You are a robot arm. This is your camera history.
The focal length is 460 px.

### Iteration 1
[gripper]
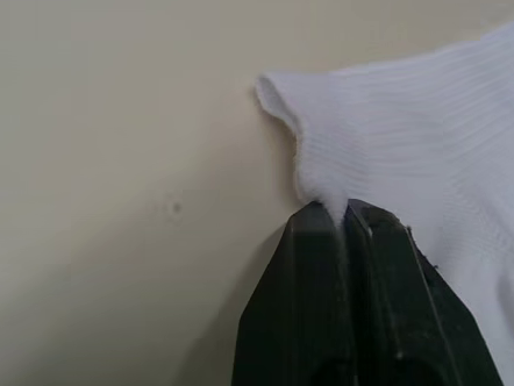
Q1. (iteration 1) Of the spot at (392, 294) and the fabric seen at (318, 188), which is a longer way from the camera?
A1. fabric seen at (318, 188)

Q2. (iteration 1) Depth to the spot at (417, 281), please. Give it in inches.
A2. 2.6


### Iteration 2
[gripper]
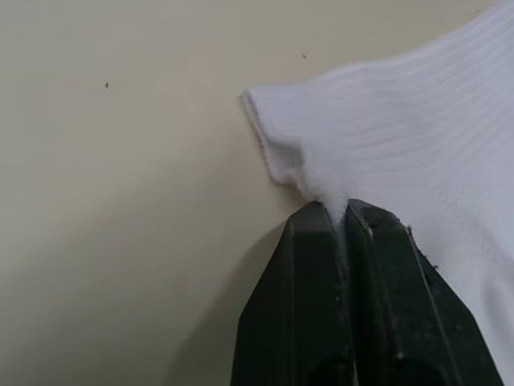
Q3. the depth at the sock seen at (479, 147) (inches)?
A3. 4.8


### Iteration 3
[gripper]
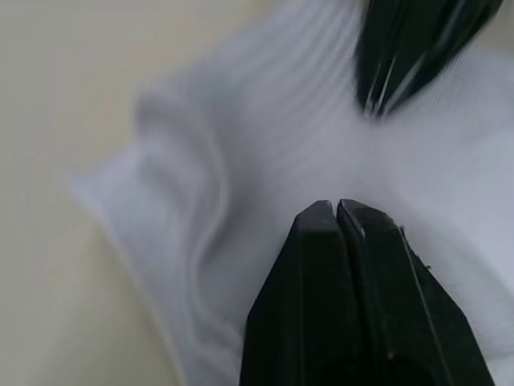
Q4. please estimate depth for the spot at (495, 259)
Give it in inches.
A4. 4.0

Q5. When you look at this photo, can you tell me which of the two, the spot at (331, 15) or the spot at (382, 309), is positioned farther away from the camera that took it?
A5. spot at (331, 15)

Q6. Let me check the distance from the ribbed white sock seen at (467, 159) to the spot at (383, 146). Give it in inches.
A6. 0.9

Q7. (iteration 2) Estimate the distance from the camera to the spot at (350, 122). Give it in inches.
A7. 4.3

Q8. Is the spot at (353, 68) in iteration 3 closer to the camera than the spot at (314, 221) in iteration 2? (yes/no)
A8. no


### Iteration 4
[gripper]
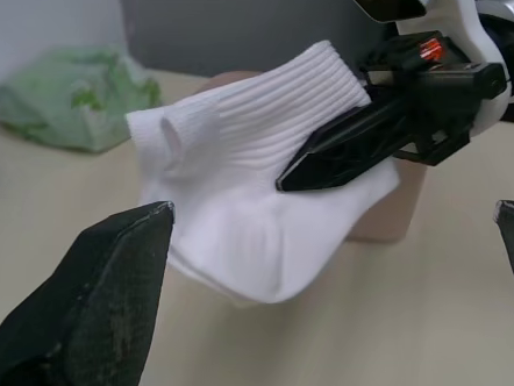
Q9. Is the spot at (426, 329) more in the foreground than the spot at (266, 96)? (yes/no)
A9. no

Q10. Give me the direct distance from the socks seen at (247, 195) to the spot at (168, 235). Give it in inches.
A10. 4.0

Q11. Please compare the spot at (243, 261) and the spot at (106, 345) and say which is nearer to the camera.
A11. spot at (106, 345)

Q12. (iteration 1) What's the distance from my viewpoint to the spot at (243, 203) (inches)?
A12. 4.2

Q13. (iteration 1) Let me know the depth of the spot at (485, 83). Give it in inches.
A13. 5.1

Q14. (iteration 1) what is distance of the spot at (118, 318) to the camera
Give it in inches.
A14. 3.6

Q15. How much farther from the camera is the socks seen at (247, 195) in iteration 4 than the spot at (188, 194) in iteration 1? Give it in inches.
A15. 3.7

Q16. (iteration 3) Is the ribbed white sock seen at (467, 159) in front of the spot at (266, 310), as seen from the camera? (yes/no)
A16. no

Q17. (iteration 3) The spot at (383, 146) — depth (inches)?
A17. 4.4

